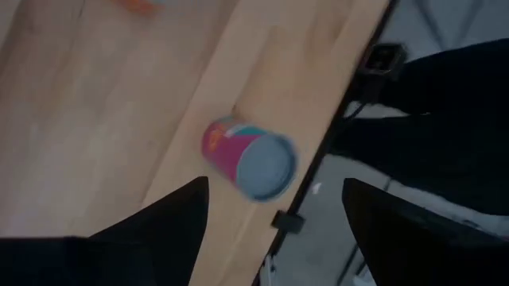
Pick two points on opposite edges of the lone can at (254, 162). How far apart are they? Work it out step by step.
True size: about 9.9 cm
Edges: (202, 145), (294, 176)
Size in pixels = sqrt((294 - 202)^2 + (176 - 145)^2) = 97 px
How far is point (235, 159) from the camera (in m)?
0.211
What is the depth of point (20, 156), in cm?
19.7
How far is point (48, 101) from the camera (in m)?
0.197
